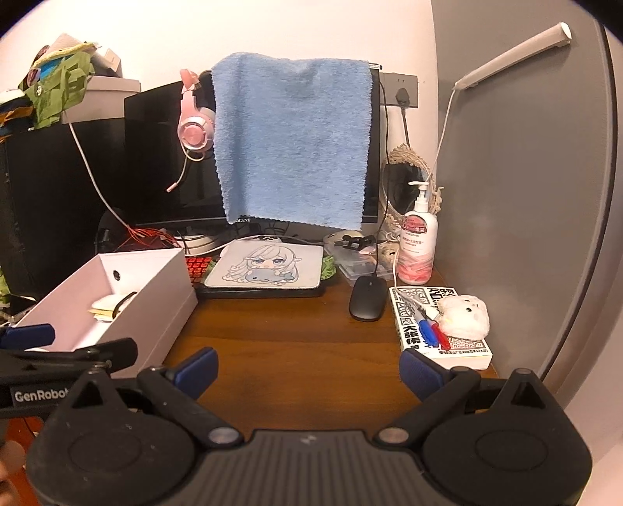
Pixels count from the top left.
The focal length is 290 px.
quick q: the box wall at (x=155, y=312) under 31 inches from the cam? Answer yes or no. yes
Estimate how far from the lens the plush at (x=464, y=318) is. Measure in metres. 0.345
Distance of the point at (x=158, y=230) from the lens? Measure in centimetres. 64.9
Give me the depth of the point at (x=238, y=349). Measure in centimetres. 40.3
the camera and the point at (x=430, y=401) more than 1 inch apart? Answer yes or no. yes
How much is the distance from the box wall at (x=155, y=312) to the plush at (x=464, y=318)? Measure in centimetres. 42.4
